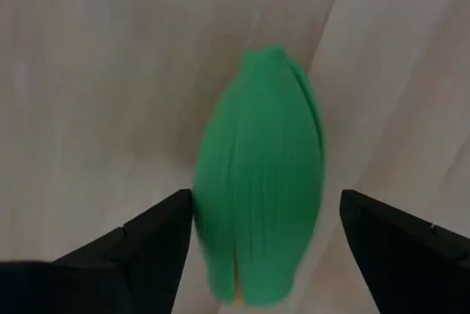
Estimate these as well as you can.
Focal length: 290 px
TCP lateral offset to the green oblong ribbed toy vegetable: left by 0.4 cm
gripper-frame vertical shift to the green oblong ribbed toy vegetable: up by 1.8 cm
lens-to-green oblong ribbed toy vegetable distance: 9.2 cm
